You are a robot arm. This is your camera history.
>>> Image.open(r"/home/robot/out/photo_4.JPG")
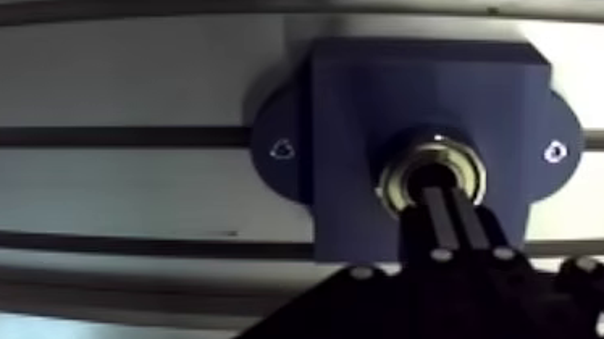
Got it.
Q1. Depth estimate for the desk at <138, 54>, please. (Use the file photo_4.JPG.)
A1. Its depth is about 0.210 m.

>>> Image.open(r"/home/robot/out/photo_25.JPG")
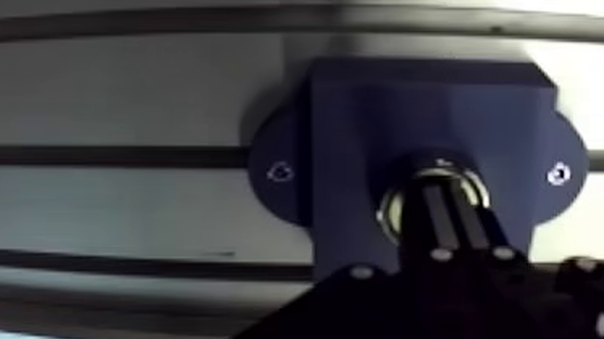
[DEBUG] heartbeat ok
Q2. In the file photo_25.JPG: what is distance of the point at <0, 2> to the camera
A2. 0.195 m, roughly.

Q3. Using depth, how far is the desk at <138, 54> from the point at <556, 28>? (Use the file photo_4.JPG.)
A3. Around 0.146 m.

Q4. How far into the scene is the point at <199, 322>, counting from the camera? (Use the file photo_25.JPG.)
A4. Around 0.253 m.

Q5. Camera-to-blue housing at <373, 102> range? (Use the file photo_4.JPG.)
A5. About 0.188 m from the camera.

